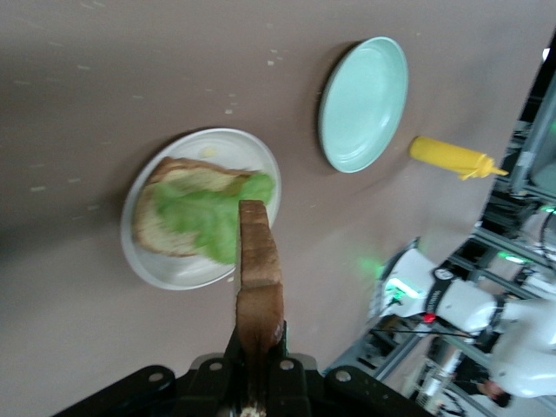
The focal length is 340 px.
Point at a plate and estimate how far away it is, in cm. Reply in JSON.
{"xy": [366, 91], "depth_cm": 52.7}
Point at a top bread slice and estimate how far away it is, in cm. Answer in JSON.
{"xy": [186, 174], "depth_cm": 35.8}
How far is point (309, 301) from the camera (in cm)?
70.6
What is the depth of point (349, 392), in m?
0.101
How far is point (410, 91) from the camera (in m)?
0.630
